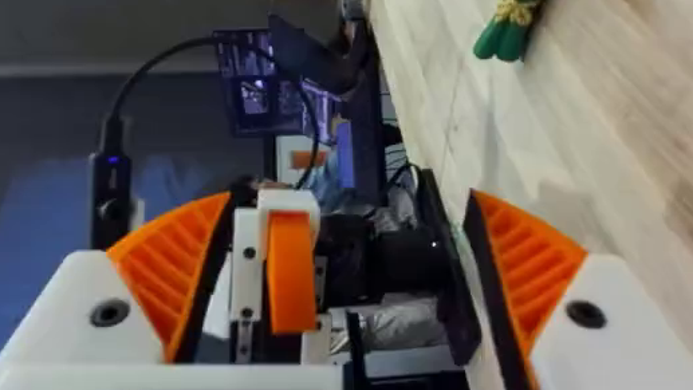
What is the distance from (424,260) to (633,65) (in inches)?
11.57

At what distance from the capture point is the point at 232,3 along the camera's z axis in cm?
253.3

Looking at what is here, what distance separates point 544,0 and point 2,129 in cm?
272.1

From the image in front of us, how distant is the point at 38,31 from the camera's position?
96.00 inches

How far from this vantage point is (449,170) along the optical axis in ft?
1.616

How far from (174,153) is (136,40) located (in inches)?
25.29

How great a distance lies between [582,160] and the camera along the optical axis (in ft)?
0.879

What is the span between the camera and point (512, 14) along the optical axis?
0.300 metres

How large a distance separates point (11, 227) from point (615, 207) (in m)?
2.482

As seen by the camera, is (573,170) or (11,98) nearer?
(573,170)

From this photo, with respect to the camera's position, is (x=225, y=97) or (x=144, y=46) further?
(x=144, y=46)

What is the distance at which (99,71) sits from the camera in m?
2.563

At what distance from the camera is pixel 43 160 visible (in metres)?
2.301

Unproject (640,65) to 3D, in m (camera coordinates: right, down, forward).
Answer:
(0.131, -0.058, 0.219)

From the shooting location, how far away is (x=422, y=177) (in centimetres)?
55.1

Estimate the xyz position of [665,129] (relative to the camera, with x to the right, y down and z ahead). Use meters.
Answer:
(0.135, -0.028, 0.208)

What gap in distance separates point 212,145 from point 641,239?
248.4 centimetres

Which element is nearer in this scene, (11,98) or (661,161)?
(661,161)

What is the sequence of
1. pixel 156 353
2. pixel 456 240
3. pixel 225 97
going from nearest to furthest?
1. pixel 156 353
2. pixel 456 240
3. pixel 225 97

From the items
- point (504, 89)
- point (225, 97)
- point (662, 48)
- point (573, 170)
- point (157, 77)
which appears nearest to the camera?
point (662, 48)

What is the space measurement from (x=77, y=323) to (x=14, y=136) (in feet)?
8.943

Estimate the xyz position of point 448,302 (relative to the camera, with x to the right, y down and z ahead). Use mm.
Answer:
(99, 105, 486)

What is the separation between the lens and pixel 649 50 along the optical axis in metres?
0.213
